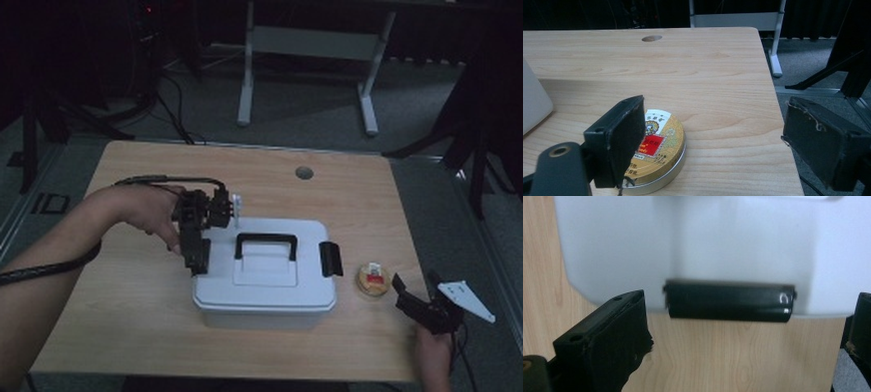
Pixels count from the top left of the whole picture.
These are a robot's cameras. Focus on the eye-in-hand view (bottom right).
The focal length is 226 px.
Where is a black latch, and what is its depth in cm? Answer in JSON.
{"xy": [730, 302], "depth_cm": 12.0}
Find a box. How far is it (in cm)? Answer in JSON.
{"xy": [716, 235], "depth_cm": 11.5}
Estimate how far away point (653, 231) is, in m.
0.113
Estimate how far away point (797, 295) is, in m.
0.125
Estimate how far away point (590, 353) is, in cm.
6.0
